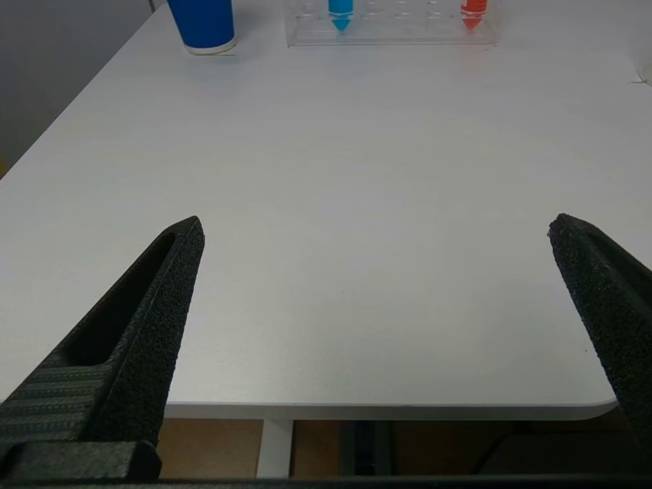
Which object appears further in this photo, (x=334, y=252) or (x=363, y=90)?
(x=363, y=90)

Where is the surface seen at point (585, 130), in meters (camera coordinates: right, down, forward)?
(0.236, -0.104, 0.383)

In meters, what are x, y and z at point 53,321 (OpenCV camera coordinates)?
(-0.172, 0.048, 0.283)

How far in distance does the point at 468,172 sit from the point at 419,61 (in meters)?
0.182

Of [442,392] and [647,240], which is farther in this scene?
[647,240]

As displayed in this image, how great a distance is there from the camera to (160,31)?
54.2 centimetres

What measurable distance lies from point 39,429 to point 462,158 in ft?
1.166

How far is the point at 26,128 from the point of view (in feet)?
3.017

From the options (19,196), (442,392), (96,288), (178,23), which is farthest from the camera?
(178,23)

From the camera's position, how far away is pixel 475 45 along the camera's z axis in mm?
483

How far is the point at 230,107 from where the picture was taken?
435 millimetres

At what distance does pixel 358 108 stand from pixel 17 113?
800 mm

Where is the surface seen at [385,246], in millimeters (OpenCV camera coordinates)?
(42, 1, 307)

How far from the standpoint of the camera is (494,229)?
1.022ft

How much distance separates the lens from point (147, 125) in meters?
0.425

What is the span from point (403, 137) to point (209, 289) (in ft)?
0.709

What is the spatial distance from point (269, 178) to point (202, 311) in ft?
0.432

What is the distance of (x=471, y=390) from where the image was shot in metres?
0.235

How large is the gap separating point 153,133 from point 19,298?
188mm

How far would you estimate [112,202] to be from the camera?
35.6cm

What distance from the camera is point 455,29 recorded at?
1.702 ft

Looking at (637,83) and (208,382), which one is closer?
(208,382)

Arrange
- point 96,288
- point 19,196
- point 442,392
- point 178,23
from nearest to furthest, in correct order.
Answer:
point 442,392, point 96,288, point 19,196, point 178,23
